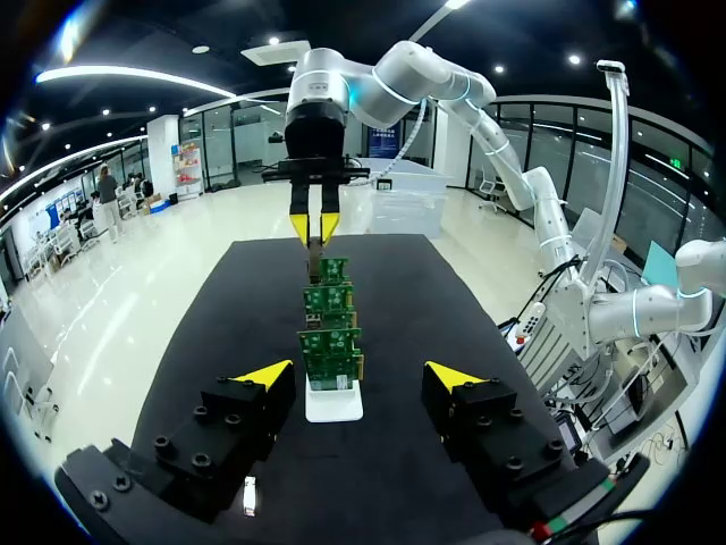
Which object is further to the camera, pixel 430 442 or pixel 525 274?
pixel 525 274

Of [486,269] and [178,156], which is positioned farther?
[178,156]

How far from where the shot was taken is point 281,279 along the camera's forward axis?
573 mm

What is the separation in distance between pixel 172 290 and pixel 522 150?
574.6 cm

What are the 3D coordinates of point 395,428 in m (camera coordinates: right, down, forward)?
(0.041, 0.207, 0.277)

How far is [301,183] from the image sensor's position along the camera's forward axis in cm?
27.7

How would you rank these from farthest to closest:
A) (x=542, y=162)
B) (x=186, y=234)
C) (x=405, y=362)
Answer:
(x=542, y=162)
(x=186, y=234)
(x=405, y=362)

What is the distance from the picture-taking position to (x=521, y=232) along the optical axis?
11.487 ft

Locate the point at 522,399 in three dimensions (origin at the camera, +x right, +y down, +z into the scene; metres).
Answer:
(0.263, 0.205, 0.297)

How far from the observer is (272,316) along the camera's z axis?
1.508ft

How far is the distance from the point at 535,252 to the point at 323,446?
362.8 cm

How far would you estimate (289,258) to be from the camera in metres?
0.670

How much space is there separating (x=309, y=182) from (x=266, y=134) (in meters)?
5.756

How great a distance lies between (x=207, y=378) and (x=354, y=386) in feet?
0.824

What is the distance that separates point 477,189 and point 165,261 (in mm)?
6126

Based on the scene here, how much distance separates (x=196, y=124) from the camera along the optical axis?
391.3 cm

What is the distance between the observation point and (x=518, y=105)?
116.99 inches

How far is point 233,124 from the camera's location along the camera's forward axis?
13.741 feet

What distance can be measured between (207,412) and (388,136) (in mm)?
5504

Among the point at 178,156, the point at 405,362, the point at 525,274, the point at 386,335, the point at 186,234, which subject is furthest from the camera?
the point at 178,156

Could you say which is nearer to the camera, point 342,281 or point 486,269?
point 342,281

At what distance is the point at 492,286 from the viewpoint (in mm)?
2037

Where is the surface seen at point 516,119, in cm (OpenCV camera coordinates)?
(299.0, -309.8, 324.7)
